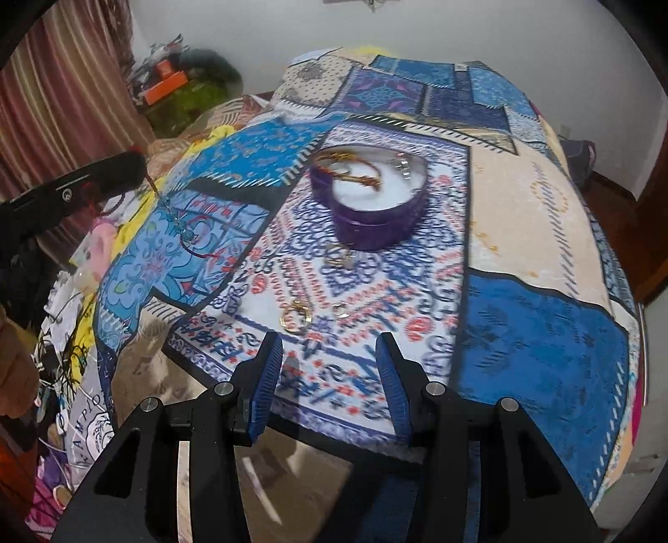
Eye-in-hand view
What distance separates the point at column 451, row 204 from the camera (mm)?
About 201 millimeters from the camera.

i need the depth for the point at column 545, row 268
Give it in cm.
14.9 centimeters.

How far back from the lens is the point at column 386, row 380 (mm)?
96 millimeters or so.

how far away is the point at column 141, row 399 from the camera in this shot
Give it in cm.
The camera is 12.5 centimeters from the point at column 141, row 399.

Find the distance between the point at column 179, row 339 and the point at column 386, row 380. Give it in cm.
It comes to 13.3 centimeters.

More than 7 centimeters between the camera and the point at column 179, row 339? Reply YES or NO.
YES

